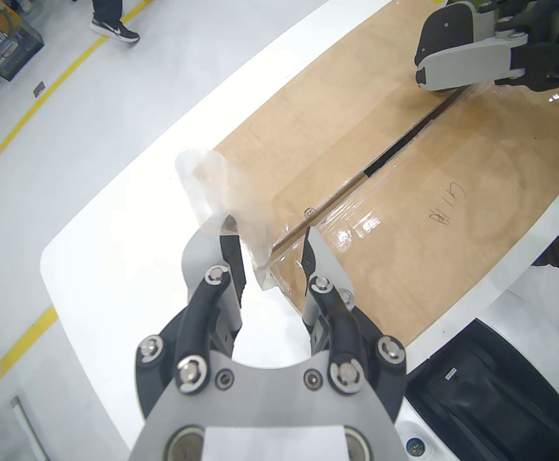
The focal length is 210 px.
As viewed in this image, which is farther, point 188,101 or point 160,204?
point 188,101

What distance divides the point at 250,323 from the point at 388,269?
24.3 cm

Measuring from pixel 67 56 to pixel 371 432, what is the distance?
2.480 m

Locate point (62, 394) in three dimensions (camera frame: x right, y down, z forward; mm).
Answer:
(-1179, 915, 1036)

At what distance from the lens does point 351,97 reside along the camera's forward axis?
19.3 centimetres

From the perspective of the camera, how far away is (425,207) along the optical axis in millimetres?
170

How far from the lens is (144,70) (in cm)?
124.1

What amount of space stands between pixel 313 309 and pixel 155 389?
2.41 inches

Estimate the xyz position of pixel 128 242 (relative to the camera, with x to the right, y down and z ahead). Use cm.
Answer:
(-27.8, 2.0, 39.7)

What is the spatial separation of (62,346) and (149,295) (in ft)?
4.264

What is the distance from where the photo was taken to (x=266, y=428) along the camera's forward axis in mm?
47

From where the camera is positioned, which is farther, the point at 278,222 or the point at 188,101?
the point at 188,101

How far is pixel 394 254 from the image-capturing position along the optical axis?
0.561 ft

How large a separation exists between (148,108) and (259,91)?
117.4 cm

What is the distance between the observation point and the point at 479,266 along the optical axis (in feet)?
0.516

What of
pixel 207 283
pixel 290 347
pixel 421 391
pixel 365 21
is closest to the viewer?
pixel 207 283

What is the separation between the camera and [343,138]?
190 mm

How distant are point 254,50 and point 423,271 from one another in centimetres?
146.1

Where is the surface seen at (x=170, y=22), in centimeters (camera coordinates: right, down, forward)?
(-67.3, -140.2, 127.4)

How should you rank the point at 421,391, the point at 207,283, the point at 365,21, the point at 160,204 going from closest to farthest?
1. the point at 207,283
2. the point at 365,21
3. the point at 160,204
4. the point at 421,391

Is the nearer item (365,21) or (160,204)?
(365,21)

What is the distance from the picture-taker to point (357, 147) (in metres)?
0.187

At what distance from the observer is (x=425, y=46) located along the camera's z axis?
13.5cm
